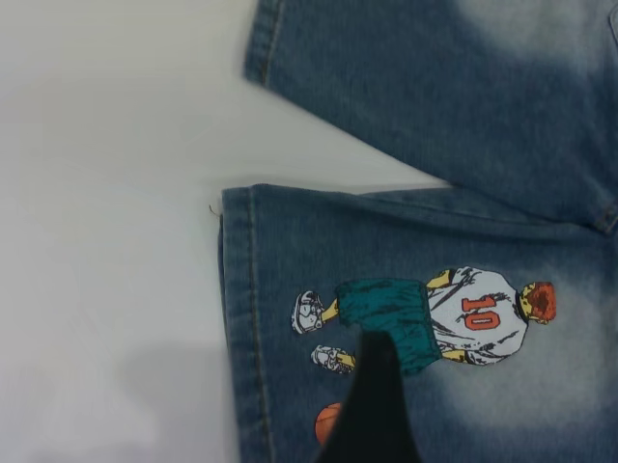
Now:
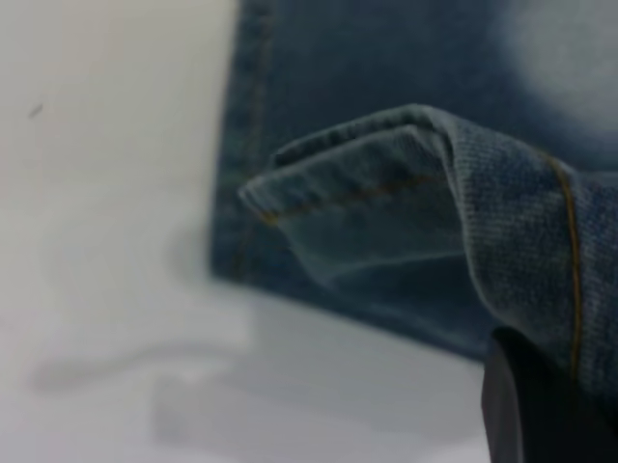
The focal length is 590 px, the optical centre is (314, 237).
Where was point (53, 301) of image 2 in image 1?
[185, 105]
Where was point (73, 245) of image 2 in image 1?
[200, 76]
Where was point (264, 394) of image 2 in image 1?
[309, 178]
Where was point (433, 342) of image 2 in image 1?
[416, 165]
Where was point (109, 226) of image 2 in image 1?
[222, 69]
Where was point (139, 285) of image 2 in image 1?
[238, 105]
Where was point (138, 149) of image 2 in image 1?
[243, 29]
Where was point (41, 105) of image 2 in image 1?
out of view
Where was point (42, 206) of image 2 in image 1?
[183, 52]
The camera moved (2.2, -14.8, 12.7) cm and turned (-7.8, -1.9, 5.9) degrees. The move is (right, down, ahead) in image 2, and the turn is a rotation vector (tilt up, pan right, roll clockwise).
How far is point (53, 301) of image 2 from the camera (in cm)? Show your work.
Match in image 1: (185, 105)
Lens distortion: small
Corrected for the turn = (185, 105) rotated by (7.8, 1.9, -5.9) degrees = (183, 33)
Parallax in y = 33 − 301 = -268 px
Pixels from centre = 33 − 237 = -204 px
Depth = (focal length × move down − pixels from centre × move ahead) / parallax = (590 × (-14.8) − (-204) × 12.7) / (-268) = (-8732 − (-2590.8)) / (-268) = -6141.2 / (-268) = 22.9 cm
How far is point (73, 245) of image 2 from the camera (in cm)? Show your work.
Match in image 1: (200, 76)
Lens distortion: small
Corrected for the turn = (200, 76) rotated by (7.8, 1.9, -5.9) degrees = (195, 0)
Parallax in y = 0 − 245 = -245 px
Pixels from centre = 0 − 237 = -237 px
Depth = (focal length × move down − pixels from centre × move ahead) / parallax = (590 × (-14.8) − (-237) × 12.7) / (-245) = (-8732 − (-3009.9)) / (-245) = -5722.1 / (-245) = 23.4 cm
